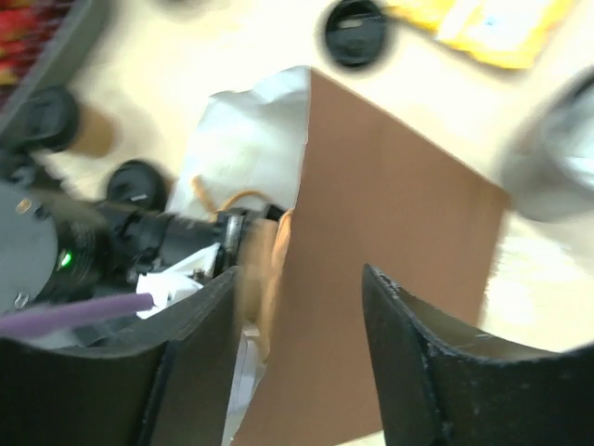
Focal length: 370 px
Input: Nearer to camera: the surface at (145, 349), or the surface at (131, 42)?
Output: The surface at (145, 349).
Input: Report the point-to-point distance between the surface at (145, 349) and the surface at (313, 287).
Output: 134 mm.
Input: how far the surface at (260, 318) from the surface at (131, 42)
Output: 557 mm.
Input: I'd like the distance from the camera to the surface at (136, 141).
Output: 534 mm.
